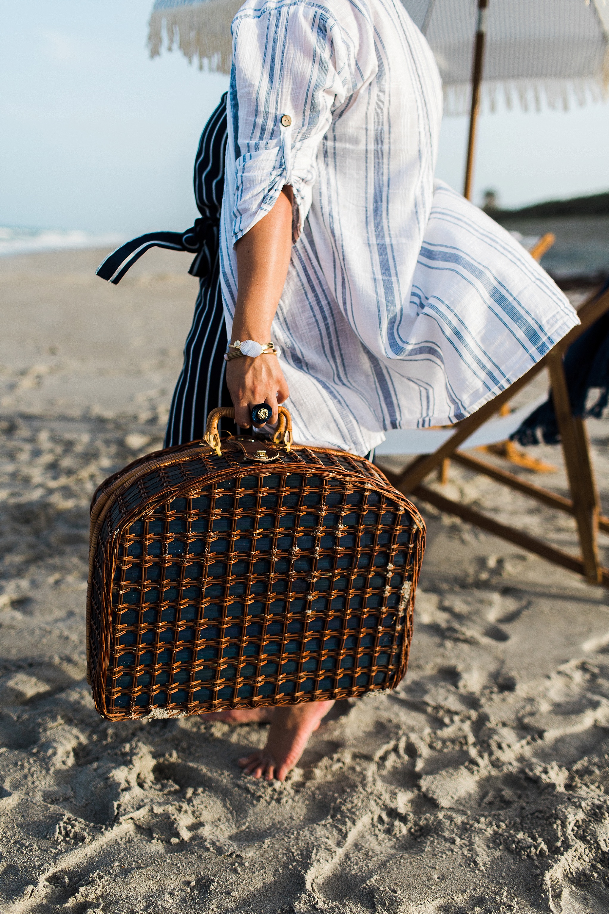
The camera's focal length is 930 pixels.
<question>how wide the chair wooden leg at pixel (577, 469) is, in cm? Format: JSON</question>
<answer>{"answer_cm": 4}</answer>
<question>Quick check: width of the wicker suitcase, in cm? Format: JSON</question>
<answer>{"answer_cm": 41}</answer>
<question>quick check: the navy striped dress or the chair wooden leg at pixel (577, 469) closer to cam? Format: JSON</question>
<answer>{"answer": "navy striped dress"}</answer>
